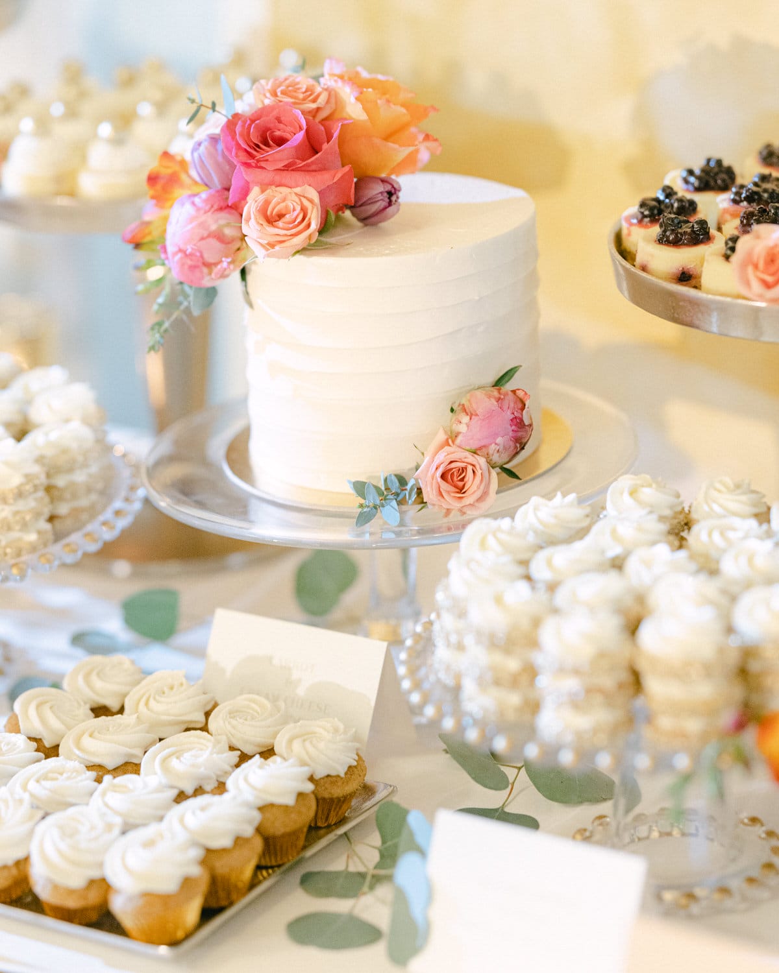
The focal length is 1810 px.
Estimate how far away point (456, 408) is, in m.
0.937
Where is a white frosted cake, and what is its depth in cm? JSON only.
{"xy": [389, 334], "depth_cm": 92.0}
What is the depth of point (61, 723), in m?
0.915
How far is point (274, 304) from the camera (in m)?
0.943
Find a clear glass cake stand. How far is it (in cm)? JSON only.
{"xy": [248, 513], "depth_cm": 95.9}
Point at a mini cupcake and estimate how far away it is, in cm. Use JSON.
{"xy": [156, 883], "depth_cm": 79.4}
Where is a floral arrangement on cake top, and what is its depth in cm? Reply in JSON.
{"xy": [274, 179], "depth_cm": 90.9}
